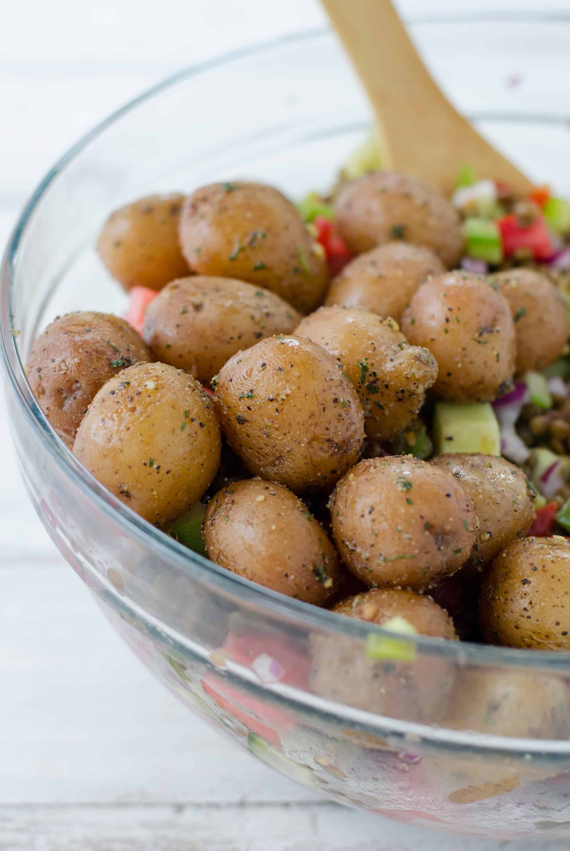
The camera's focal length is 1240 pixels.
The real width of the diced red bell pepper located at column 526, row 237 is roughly 1.7 cm.
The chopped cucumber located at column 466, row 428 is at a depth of 33.5 cm.
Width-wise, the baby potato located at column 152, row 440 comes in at 3.6 cm.
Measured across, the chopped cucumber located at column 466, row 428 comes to 1.4 cm.
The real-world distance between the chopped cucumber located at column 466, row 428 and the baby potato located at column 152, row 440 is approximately 9.6 cm.
